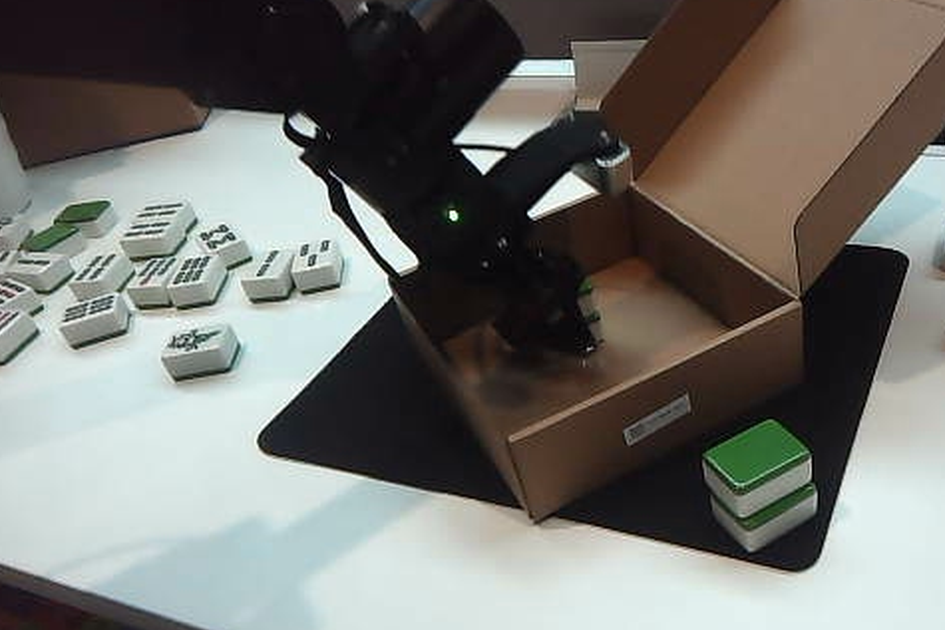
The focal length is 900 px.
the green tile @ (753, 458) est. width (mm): 43
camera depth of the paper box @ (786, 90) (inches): 23
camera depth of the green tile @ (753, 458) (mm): 440
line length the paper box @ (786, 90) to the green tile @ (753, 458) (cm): 28
